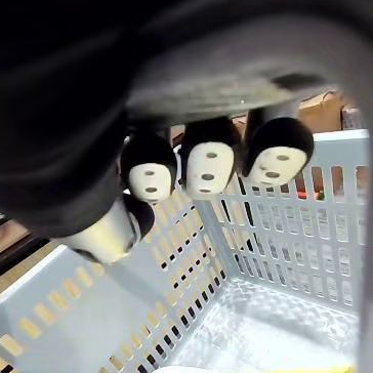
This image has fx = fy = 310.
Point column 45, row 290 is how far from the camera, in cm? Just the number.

22.0

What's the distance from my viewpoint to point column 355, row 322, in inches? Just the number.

12.3

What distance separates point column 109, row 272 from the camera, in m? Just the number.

0.274

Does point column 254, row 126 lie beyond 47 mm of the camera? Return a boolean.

True

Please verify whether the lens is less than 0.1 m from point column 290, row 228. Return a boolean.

False

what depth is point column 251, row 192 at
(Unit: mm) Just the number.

307

